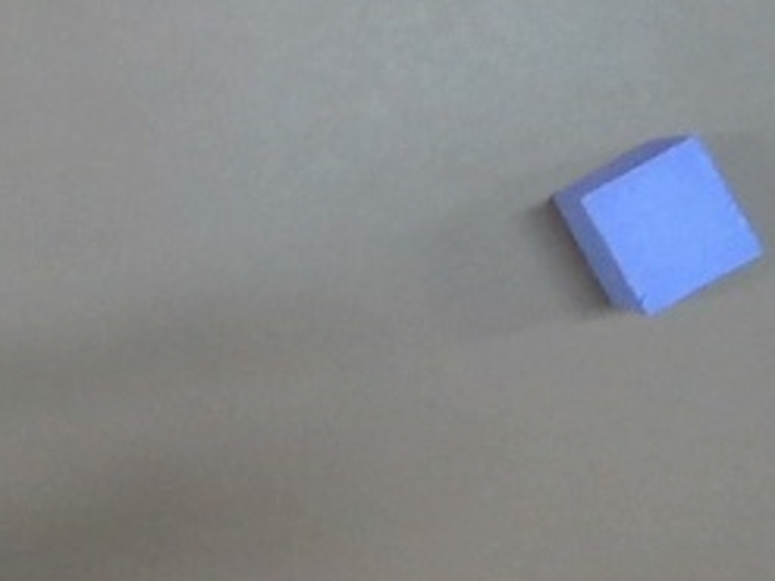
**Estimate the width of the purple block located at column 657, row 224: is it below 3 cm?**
No.

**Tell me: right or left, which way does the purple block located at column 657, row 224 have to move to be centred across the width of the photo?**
left

